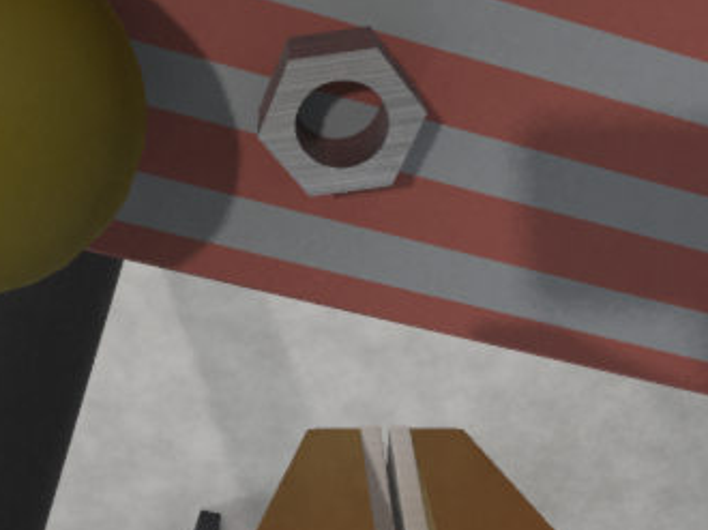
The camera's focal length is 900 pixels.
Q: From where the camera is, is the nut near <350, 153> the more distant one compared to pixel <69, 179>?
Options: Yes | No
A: Yes
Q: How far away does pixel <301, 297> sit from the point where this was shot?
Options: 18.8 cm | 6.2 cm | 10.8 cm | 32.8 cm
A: 18.8 cm
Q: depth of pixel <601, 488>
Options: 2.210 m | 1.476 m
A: 1.476 m
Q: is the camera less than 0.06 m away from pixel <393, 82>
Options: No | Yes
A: No
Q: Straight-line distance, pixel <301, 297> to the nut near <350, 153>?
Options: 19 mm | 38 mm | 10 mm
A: 38 mm
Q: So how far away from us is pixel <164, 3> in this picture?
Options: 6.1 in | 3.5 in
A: 6.1 in
